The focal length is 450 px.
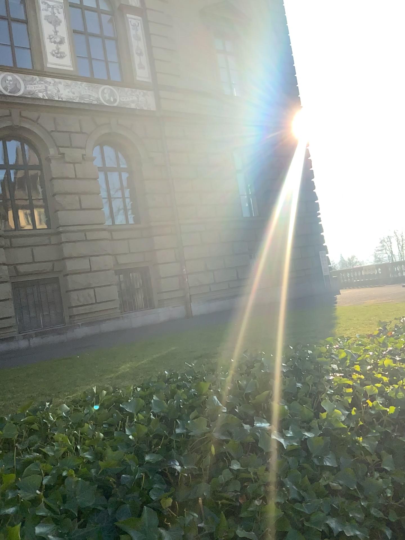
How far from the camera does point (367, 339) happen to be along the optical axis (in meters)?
1.84

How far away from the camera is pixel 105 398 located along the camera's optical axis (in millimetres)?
1465

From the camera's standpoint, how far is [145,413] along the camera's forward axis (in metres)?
1.18

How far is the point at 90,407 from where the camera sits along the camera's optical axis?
1.33m

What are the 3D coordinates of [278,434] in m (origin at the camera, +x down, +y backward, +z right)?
(0.41, -1.08, 0.19)

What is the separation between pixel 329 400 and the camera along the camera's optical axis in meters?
1.27

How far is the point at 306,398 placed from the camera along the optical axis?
1.27 meters

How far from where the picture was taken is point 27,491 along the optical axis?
876mm

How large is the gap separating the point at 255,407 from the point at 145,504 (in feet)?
1.48

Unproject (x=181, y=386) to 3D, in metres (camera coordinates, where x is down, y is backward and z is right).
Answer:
(0.39, -1.42, -0.06)

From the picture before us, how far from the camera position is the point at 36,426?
128 cm

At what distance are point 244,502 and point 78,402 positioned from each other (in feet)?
2.28

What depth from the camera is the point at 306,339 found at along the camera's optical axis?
1.89 meters

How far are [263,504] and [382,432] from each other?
44 cm

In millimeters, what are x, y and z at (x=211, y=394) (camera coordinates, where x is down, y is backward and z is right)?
(367, -1266, 27)

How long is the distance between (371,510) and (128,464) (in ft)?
1.74
